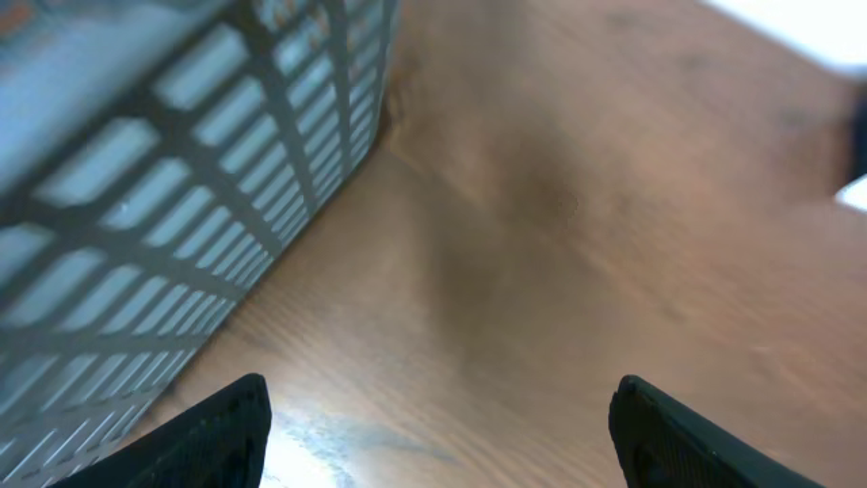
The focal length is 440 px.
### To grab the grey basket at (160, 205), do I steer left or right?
left

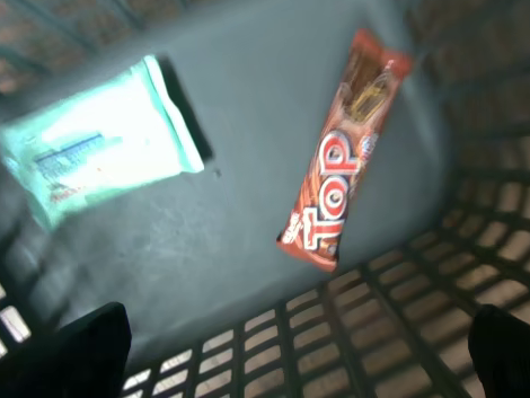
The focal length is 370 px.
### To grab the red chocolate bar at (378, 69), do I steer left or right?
right

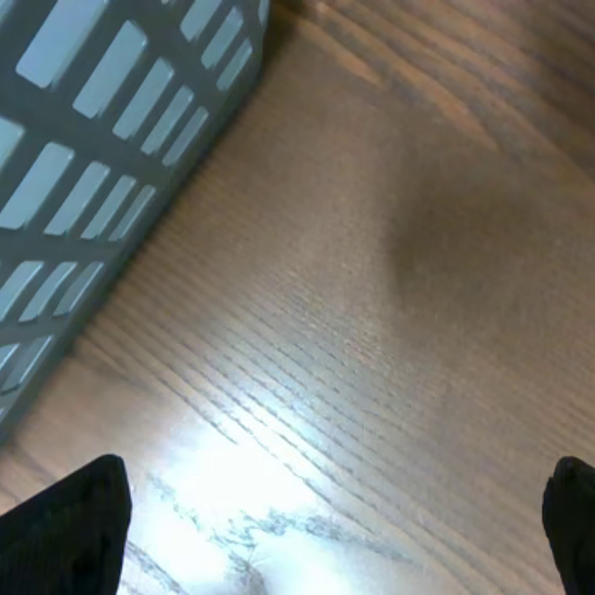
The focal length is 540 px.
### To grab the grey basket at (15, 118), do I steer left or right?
left

